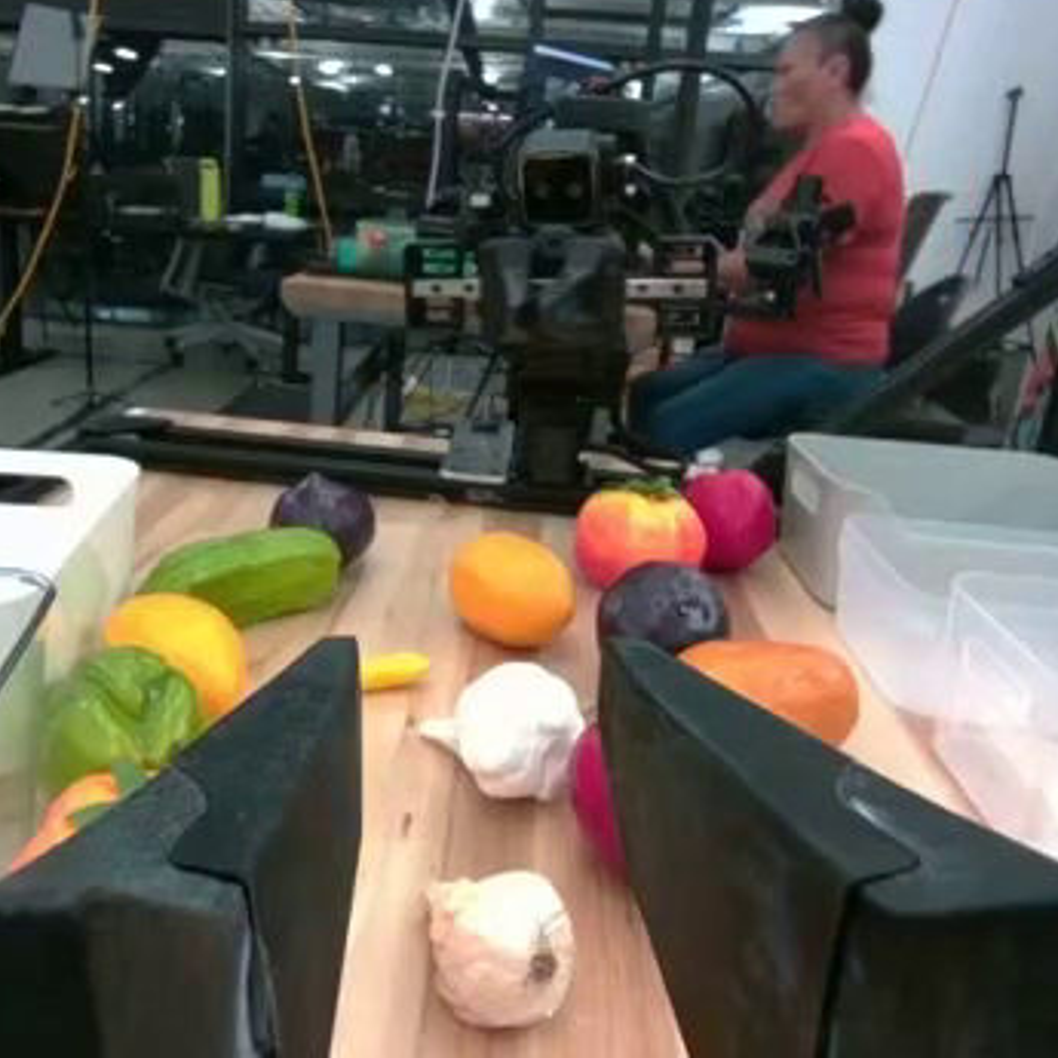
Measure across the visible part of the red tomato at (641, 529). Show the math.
True size ≈ 7.5 cm
Edge pixels: (574, 546), (696, 517)
Apparent size = √((696 − 574)² + (546 − 517)²) = 125 px
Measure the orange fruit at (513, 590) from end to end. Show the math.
True size ≈ 6.7 cm
Edge pixels: (452, 571), (572, 610)
Apparent size = √((572 − 452)² + (610 − 571)²) = 126 px
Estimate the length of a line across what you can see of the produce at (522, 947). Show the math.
True size ≈ 4.3 cm
Edge pixels: (433, 960), (573, 941)
Apparent size = √((573 − 433)² + (960 − 941)²) = 141 px
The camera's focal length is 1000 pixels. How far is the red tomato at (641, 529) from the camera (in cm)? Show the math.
Distance from the camera = focal length × true size / apparent size = 1000 × 7.5 / 125 = 60.0 cm
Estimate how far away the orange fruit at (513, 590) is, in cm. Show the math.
Distance from the camera = focal length × true size / apparent size = 1000 × 6.7 / 126 = 53.2 cm
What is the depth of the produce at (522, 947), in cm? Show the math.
Distance from the camera = focal length × true size / apparent size = 1000 × 4.3 / 141 = 30.5 cm
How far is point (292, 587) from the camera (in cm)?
55.8
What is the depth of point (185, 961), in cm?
4.8
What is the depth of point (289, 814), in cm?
6.9
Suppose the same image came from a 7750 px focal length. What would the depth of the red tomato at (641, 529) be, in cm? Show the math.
Distance from the camera = focal length × true size / apparent size = 7750 × 7.5 / 125 = 465.0 cm
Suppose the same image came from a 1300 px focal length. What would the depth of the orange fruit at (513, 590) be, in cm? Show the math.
Distance from the camera = focal length × true size / apparent size = 1300 × 6.7 / 126 = 69.1 cm
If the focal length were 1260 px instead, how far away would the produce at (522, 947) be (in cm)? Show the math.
Distance from the camera = focal length × true size / apparent size = 1260 × 4.3 / 141 = 38.4 cm
